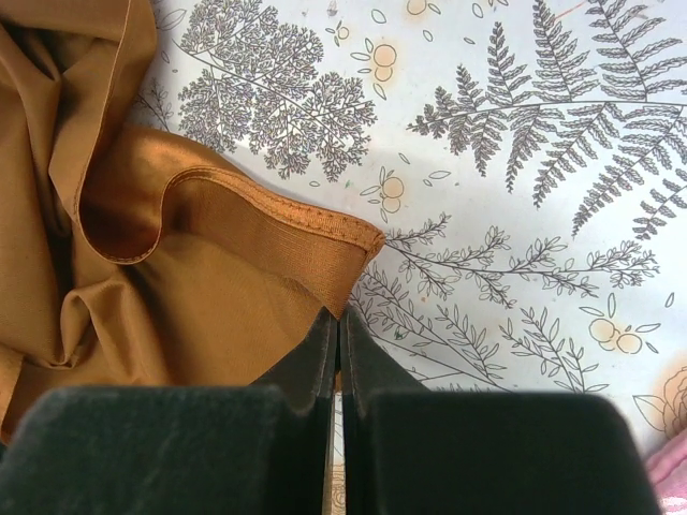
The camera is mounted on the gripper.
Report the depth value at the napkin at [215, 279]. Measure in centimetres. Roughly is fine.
Estimated at 23cm.
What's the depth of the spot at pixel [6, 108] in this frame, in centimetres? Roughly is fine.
About 24cm from the camera.
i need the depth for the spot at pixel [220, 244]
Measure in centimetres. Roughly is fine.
It's about 23cm away.
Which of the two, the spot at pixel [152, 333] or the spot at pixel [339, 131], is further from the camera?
The spot at pixel [152, 333] sits farther back.
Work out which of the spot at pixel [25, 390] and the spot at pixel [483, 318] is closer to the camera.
The nearer one is the spot at pixel [483, 318].
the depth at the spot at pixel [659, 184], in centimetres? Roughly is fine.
It's about 15cm away.
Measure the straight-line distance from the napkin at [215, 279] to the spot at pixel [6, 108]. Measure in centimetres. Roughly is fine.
Just about 16cm.
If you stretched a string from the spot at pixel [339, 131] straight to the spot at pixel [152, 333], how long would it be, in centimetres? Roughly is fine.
Estimated: 15cm.
